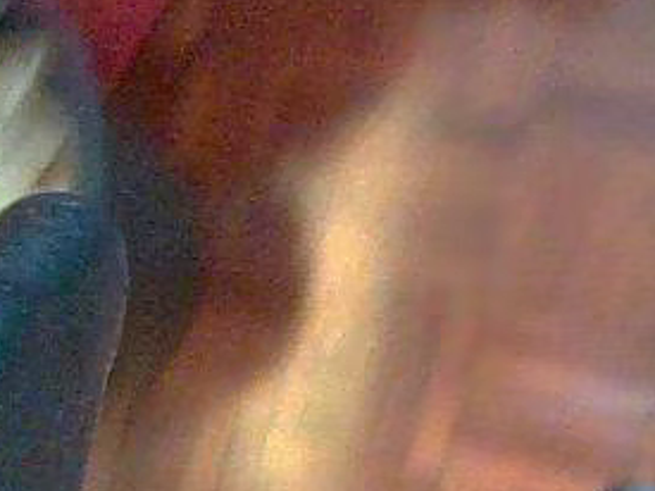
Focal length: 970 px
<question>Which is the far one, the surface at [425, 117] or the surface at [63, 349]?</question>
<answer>the surface at [425, 117]</answer>
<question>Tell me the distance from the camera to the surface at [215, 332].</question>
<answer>70.2 cm</answer>
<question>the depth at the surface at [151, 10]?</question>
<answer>68.8 cm</answer>
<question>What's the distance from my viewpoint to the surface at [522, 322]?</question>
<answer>66.4 cm</answer>
